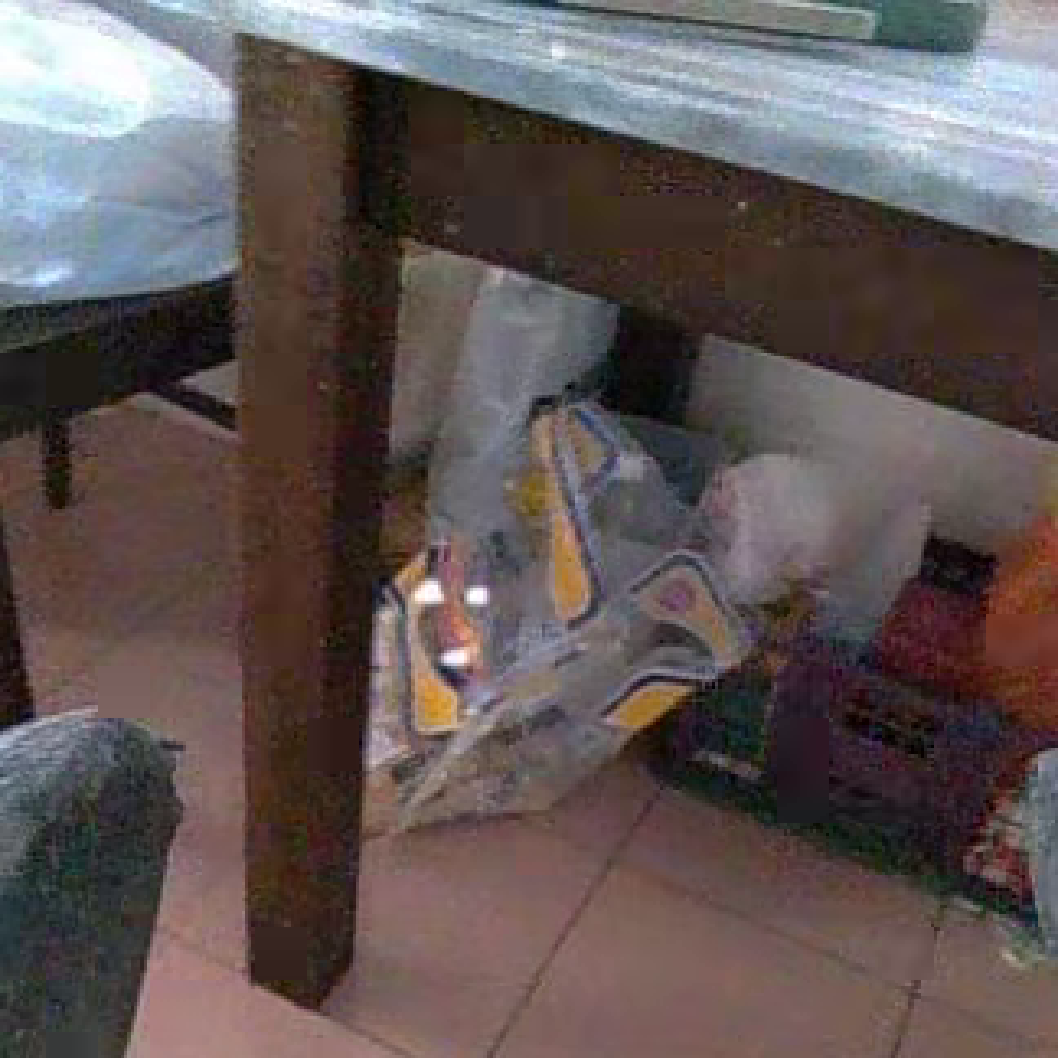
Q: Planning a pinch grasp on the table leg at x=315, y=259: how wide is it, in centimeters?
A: 7.4
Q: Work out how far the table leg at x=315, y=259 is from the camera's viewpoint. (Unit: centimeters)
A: 61.6
